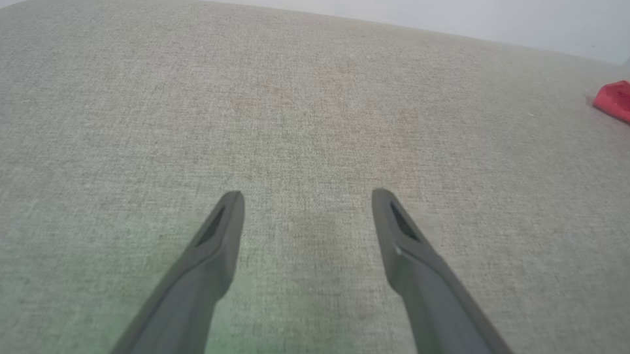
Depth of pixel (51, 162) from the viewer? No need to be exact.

6 inches

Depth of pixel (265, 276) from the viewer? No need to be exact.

5 inches

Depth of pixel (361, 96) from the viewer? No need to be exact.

8 inches

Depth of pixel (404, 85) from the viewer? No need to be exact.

9 inches

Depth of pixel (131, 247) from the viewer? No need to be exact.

5 inches

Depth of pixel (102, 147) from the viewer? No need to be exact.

6 inches

